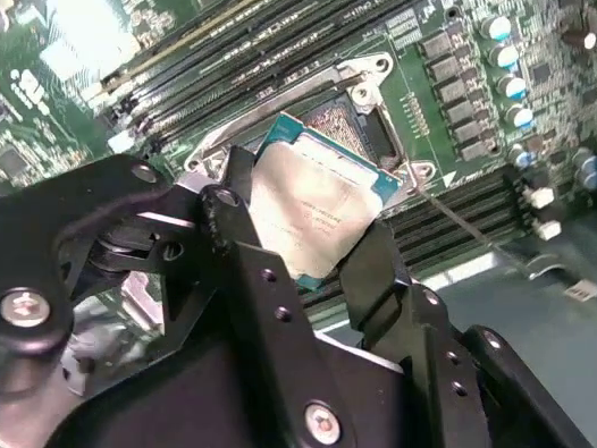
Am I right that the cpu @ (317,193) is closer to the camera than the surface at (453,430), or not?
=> nope
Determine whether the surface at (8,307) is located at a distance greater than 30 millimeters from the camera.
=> yep
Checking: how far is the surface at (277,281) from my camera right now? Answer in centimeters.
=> 8.9 centimeters
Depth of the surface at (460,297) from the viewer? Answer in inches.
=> 9.4 inches
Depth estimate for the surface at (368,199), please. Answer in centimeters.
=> 14.7 centimeters
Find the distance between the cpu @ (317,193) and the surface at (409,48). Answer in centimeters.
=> 8.6 centimeters
